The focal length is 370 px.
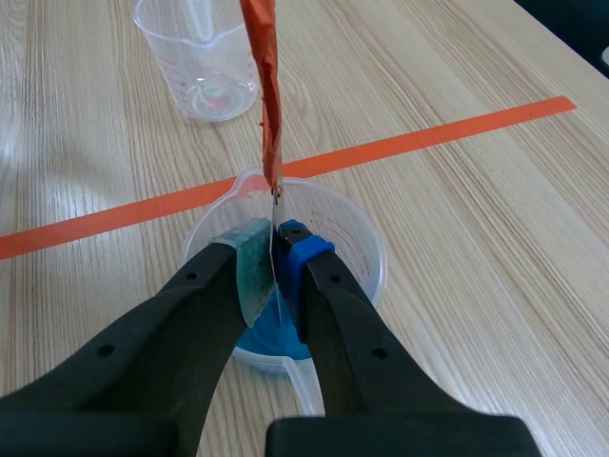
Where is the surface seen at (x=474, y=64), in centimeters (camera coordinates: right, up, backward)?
(17.0, 16.9, -38.4)

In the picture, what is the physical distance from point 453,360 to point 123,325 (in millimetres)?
214

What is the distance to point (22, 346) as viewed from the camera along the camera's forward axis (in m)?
0.230

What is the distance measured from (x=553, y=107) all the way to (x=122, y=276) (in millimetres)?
404

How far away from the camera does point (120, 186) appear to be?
0.294 metres

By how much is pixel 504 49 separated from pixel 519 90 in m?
0.066

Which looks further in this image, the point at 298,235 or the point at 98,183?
the point at 98,183

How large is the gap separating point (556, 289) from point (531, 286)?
0.017 metres

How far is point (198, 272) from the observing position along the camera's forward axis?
0.093 metres

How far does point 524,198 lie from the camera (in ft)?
0.976

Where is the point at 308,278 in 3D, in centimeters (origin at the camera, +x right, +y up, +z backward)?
(0.0, -1.3, -9.6)

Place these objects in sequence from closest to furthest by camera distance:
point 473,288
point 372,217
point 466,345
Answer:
1. point 466,345
2. point 473,288
3. point 372,217

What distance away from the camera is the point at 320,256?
0.334 ft

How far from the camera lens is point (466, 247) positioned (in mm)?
273

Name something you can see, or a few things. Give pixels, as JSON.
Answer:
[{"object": "plate", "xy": [277, 208]}, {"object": "beaker", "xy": [351, 249]}, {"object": "tag", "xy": [264, 76]}]

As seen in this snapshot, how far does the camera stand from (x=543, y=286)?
10.19 inches

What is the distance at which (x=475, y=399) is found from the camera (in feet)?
0.723

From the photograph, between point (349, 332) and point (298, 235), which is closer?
point (349, 332)
